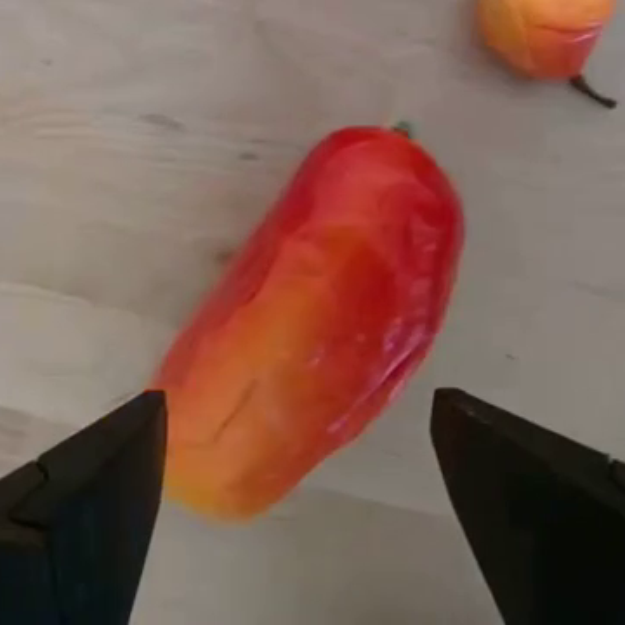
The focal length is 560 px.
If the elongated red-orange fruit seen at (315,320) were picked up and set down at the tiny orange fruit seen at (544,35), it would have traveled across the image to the right.
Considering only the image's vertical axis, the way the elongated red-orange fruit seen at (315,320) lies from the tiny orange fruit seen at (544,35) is down.
